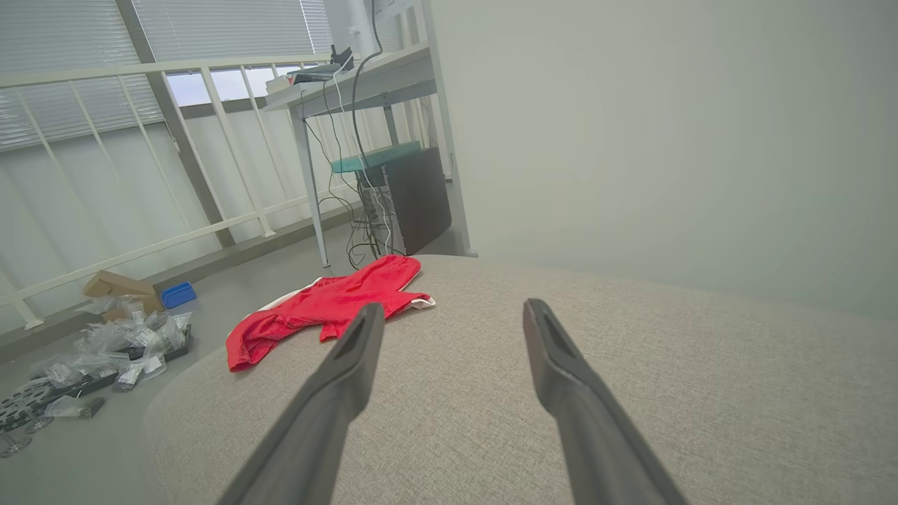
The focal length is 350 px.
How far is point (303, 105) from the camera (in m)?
1.325
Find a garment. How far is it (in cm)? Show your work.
Position in the image: (329, 305)
Edges: (226, 343), (413, 280)
Size in the image = sqrt((413 - 226)**2 + (343 - 280)**2) = 197 px
Actual size ~ 24.4 cm
Distance from the camera = focal length * actual size / size in the image = 350 * 24.4 / 197 = 43.4 cm
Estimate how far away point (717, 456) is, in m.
0.199
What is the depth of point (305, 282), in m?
1.691
